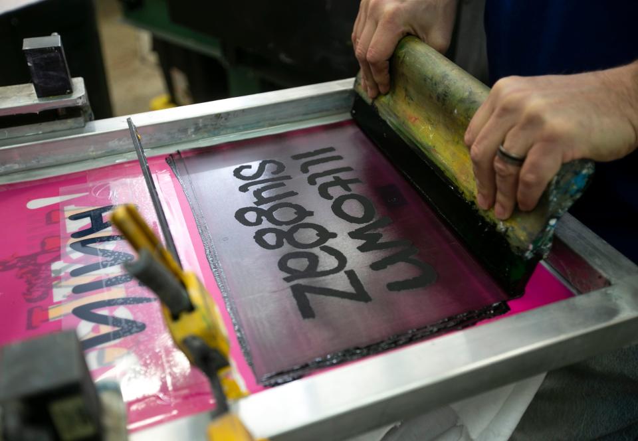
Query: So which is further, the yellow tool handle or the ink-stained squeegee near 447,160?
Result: My answer is the ink-stained squeegee.
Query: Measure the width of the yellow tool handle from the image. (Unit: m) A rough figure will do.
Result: 0.02 m, roughly.
